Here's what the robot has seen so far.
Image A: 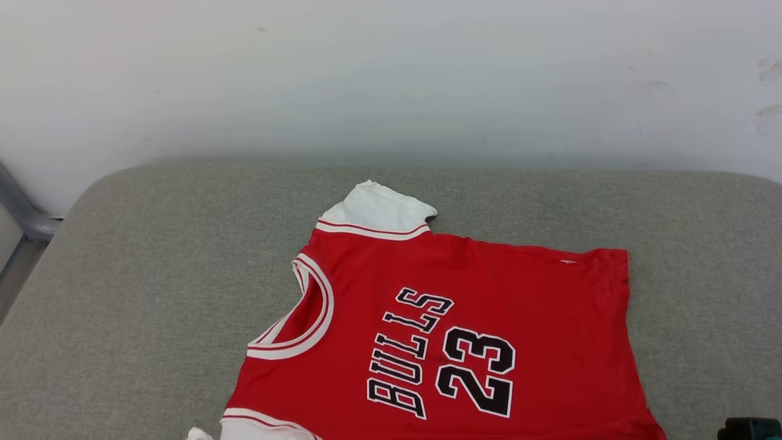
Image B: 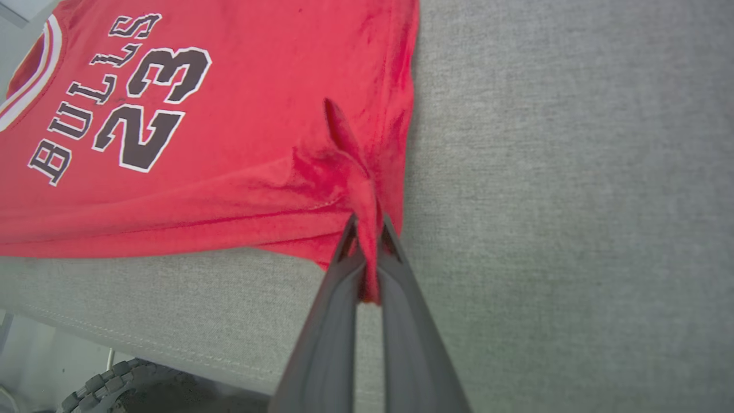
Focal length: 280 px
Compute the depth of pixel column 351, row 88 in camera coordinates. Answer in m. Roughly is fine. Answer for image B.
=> 0.15 meters
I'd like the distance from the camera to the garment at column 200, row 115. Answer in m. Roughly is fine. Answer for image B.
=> 0.18 meters
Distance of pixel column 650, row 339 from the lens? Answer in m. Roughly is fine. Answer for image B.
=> 0.10 meters
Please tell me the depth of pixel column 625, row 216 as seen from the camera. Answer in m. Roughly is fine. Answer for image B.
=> 0.11 meters
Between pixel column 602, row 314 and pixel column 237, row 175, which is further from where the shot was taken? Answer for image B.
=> pixel column 237, row 175
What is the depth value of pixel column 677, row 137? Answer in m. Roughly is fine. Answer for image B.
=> 0.11 meters
